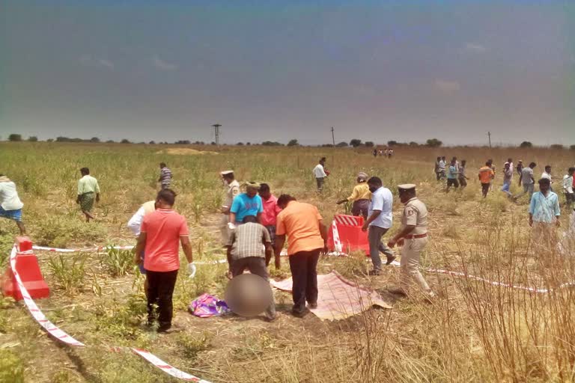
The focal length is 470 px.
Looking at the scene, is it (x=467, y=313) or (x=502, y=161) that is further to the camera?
(x=502, y=161)

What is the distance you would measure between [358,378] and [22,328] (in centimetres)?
355

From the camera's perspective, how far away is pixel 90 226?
9828 millimetres

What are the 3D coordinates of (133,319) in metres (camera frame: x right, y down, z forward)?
(-1.66, 1.38, 5.11)

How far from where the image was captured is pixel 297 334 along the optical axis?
5.16 m

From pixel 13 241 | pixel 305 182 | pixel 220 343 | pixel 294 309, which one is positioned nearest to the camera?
pixel 220 343

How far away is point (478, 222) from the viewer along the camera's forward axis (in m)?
12.5

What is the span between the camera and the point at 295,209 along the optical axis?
5859 mm

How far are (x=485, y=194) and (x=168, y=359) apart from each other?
14.3m

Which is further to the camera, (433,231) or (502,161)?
(502,161)

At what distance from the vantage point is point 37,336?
4.69m

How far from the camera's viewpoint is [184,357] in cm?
452

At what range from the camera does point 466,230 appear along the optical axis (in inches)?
450

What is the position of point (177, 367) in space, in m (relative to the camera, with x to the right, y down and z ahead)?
(-0.99, 1.58, 4.25)

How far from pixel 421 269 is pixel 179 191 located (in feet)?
39.3

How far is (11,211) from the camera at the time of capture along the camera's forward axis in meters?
8.90

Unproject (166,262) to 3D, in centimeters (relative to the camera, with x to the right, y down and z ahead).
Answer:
(-125, 74, 487)

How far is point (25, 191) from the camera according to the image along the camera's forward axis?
15.3 meters

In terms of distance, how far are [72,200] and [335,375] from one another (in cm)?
1276

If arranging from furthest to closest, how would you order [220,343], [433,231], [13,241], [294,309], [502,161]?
[502,161]
[433,231]
[13,241]
[294,309]
[220,343]

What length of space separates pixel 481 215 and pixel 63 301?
37.0 feet

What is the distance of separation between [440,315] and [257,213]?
12.5 ft

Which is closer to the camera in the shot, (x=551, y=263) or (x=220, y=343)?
(x=551, y=263)
